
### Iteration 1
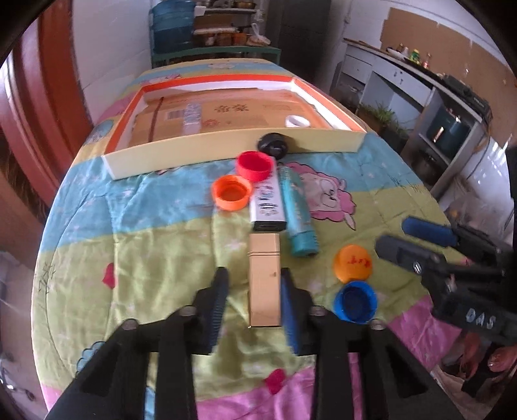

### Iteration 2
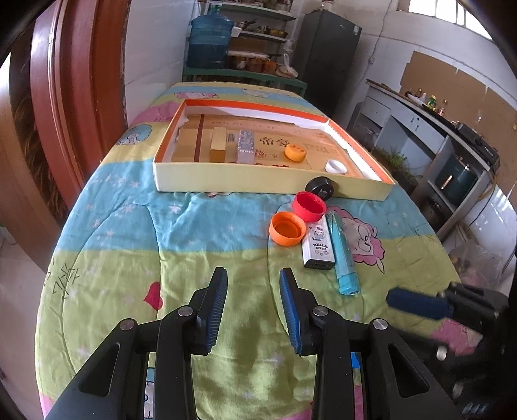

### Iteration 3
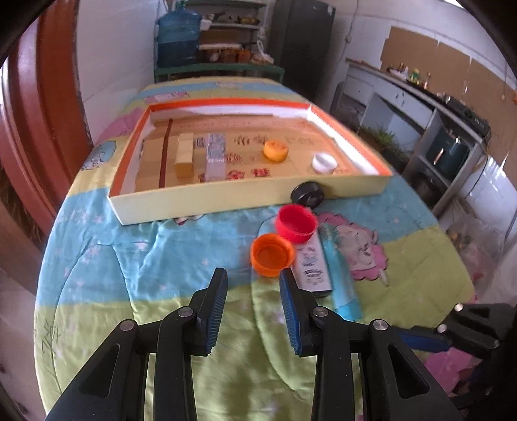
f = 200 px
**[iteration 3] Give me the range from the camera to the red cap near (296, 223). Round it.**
15 cm

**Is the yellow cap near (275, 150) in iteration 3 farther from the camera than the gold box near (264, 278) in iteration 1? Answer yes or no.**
yes

